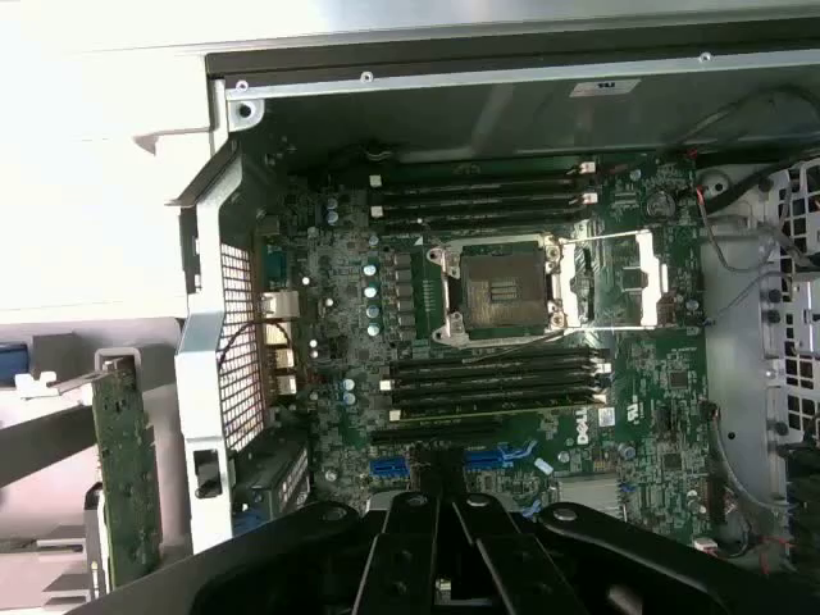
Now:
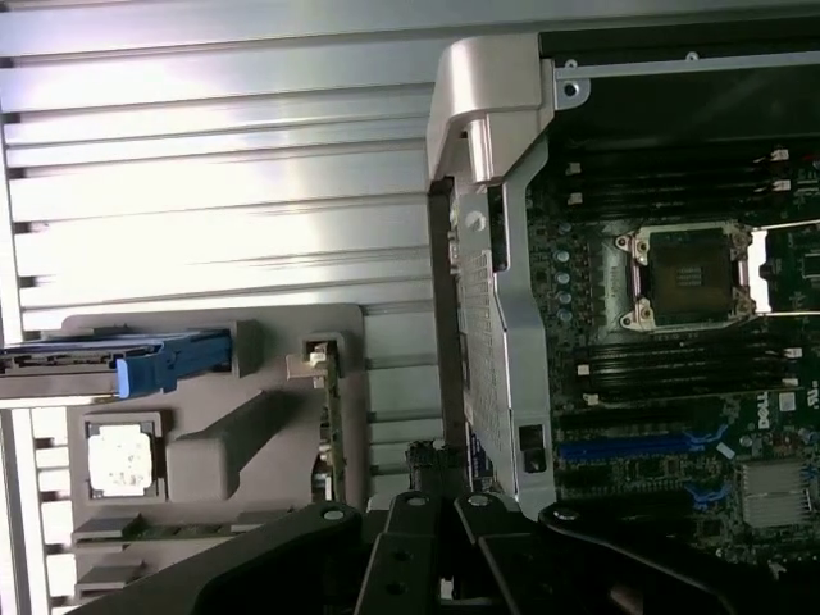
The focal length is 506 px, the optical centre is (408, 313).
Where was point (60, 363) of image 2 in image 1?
out of view
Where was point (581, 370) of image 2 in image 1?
[383, 386]
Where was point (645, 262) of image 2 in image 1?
[456, 275]
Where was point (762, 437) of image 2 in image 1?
[581, 453]
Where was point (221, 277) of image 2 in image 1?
[41, 290]
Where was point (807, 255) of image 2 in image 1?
[626, 268]
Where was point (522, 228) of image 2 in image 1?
[214, 250]
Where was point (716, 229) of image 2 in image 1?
[532, 242]
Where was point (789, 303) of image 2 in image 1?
[607, 317]
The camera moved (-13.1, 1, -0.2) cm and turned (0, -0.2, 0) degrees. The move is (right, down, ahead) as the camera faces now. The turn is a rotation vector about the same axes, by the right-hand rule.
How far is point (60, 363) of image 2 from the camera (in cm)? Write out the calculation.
In image 1: out of view, so can't triangulate
Depth by eye ≈ 21.8 cm
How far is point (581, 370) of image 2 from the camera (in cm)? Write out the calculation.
In image 1: (383, 386)
Lens distortion: small
Without the rotation = (383, 386) rotated by (0, 0.2, 0) degrees = (385, 386)
Disparity in x = 385 - 581 = -196 px
Pixels from centre = 385 - 408 = -23 px
Depth = (focal length * move right - pixels from centre * move ahead) / disparity = (506 * (-13.1) - (-23) * (-0.2)) / (-196) = (-6628.6 - 4.6) / (-196) = -6633.2 / (-196) = 33.8 cm
